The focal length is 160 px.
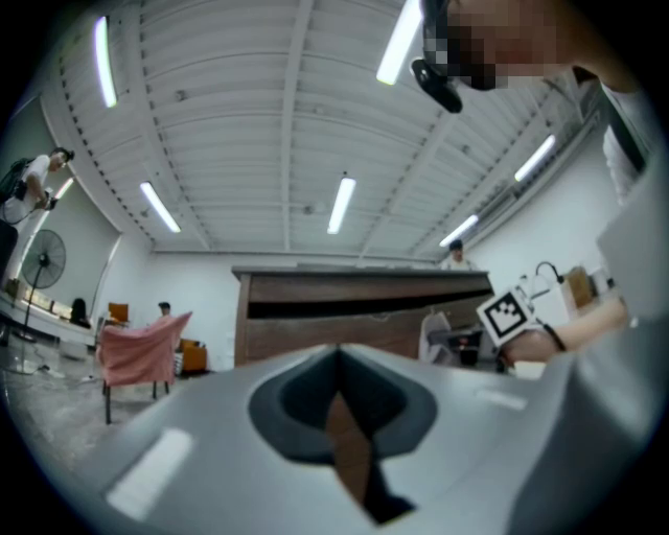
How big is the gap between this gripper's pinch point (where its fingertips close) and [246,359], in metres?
0.194

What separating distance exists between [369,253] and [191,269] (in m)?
4.499

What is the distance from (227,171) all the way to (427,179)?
3.261 meters

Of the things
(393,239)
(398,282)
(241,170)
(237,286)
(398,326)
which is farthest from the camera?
(393,239)

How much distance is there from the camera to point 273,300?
258 mm

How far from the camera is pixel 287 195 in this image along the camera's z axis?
7.323 ft

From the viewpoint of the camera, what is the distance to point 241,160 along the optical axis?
1.745 meters

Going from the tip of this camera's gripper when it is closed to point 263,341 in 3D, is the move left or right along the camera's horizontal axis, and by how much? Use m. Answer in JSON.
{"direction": "left", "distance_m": 0.122}

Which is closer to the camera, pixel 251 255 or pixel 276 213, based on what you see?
pixel 276 213

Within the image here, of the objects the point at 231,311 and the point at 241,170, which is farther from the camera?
the point at 231,311

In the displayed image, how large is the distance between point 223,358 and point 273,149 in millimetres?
3642

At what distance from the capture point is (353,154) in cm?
189.9

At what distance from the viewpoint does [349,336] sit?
0.261 m

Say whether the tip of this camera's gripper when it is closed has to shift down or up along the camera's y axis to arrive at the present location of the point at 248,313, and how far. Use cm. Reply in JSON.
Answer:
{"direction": "down", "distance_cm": 2.3}

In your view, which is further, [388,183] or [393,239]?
[393,239]

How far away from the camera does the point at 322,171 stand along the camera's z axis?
2.129 m

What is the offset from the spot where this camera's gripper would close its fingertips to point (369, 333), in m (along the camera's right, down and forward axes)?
(0.054, 0.066, 0.163)

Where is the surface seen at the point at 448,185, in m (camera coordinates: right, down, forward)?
(2.154, -1.601, 2.395)

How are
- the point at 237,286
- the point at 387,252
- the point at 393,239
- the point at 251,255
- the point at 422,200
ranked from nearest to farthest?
the point at 422,200 → the point at 237,286 → the point at 251,255 → the point at 393,239 → the point at 387,252

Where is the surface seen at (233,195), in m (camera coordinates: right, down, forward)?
(-1.737, -1.250, 2.245)

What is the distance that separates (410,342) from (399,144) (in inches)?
99.90

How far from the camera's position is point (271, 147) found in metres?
1.681

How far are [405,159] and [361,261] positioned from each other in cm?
271.6

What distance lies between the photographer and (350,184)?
2005 millimetres

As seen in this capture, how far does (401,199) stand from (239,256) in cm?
365.6

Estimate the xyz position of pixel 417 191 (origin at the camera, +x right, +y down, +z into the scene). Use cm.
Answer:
(153.0, -145.6, 256.7)

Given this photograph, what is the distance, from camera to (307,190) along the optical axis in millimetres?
2403
